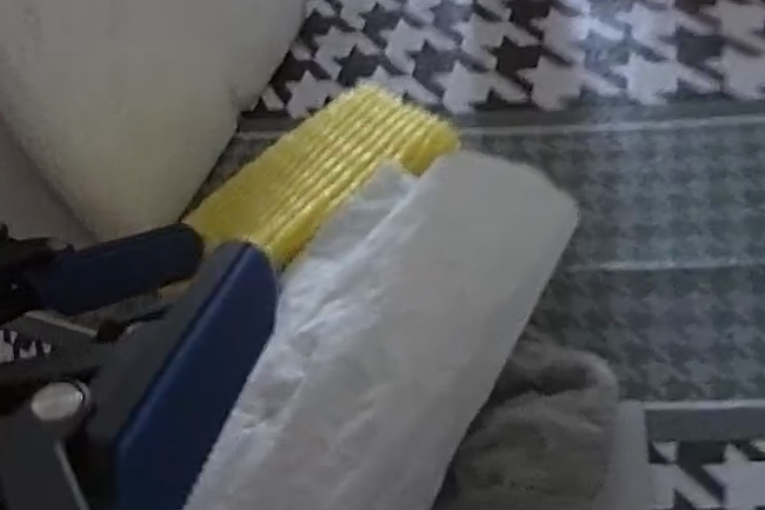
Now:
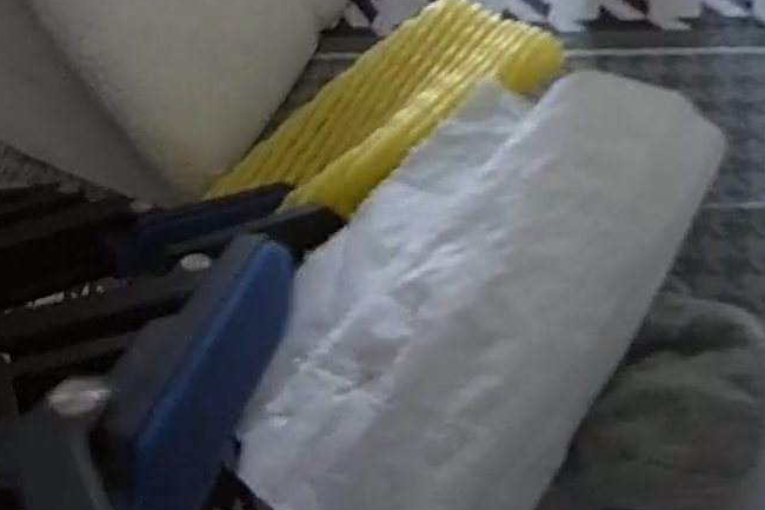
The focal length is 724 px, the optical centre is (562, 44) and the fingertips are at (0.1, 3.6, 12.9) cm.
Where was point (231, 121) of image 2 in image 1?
[161, 195]
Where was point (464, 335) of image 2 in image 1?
[349, 376]
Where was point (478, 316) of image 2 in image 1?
[361, 361]
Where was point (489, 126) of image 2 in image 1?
[386, 203]
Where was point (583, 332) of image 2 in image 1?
[445, 373]
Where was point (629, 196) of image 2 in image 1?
[487, 259]
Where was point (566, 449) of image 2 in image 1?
[444, 476]
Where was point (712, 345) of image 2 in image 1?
[569, 386]
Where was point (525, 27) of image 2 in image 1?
[421, 110]
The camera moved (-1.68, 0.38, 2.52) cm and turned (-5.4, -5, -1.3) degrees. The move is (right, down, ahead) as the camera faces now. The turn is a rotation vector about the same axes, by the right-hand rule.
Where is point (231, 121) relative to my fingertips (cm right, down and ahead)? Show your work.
Same point in image 1: (161, 195)
Lens distortion: too large to triangulate
Depth ≈ 22.5 cm
Right of the camera ≈ -11.2 cm
Down from the camera ≈ 2.6 cm
From the fingertips = (right, down, depth) - fingertips = (-11.2, 2.6, 22.5) - (0.1, 3.6, 12.9) = (-11.3, -1.0, 9.6) cm
Is that point where the fingertips would close? no
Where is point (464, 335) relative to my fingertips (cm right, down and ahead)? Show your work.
Same point in image 1: (349, 376)
Lens distortion: too large to triangulate
Depth ≈ 12.0 cm
Right of the camera ≈ -1.7 cm
Down from the camera ≈ 5.1 cm
From the fingertips = (right, down, depth) - fingertips = (-1.7, 5.1, 12.0) - (0.1, 3.6, 12.9) = (-1.8, 1.5, -0.9) cm
Is that point where the fingertips would close? maybe
